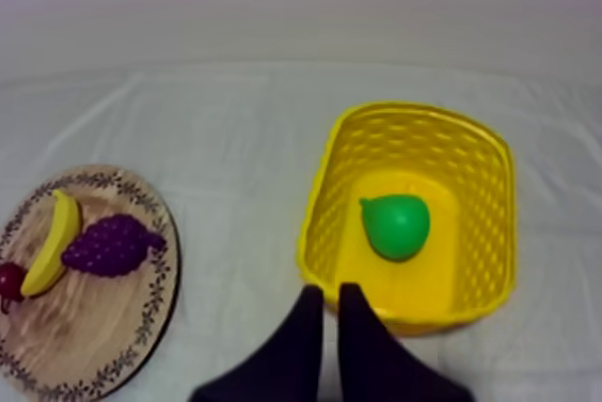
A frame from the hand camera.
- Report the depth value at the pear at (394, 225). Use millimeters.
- 389 millimeters
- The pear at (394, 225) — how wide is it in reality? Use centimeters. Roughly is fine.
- 6 centimeters
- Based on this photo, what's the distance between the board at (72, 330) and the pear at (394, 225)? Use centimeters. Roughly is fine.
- 37 centimeters
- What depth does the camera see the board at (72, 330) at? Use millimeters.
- 370 millimeters
